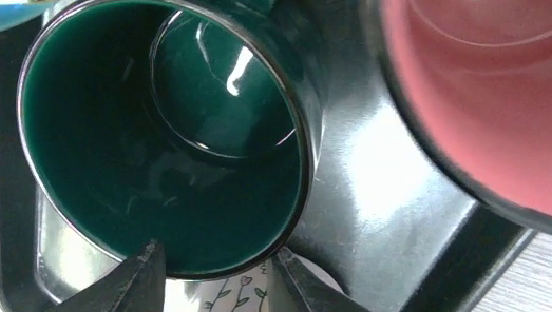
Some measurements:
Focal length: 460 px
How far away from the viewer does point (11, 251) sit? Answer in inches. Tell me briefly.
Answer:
The range from the camera to point (11, 251) is 10.1 in.
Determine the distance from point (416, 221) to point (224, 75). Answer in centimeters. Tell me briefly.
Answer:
Point (416, 221) and point (224, 75) are 11.0 cm apart.
